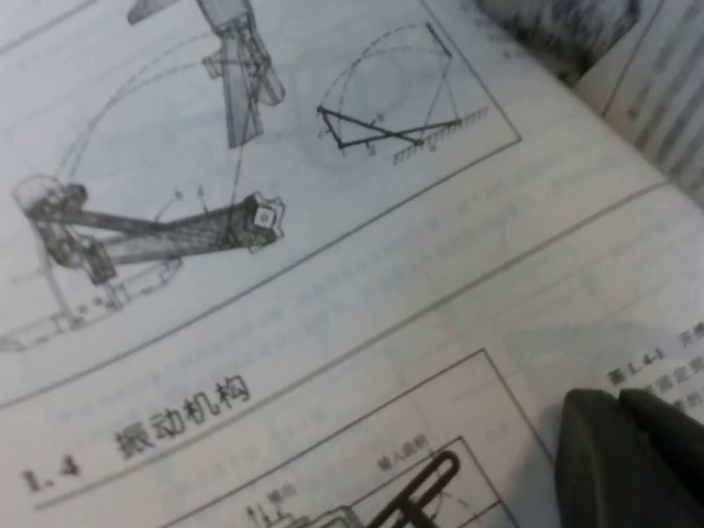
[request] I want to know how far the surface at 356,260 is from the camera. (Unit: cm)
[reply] That's 18.0 centimetres.
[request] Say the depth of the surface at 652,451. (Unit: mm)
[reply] Somewhere near 89 millimetres.
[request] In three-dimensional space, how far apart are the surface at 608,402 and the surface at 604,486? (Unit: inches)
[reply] About 1.0 inches, straight-line.
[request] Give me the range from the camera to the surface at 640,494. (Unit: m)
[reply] 0.078 metres from the camera.
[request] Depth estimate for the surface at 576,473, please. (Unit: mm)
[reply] The depth is 101 millimetres.
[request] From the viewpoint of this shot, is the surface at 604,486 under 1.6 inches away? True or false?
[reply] False
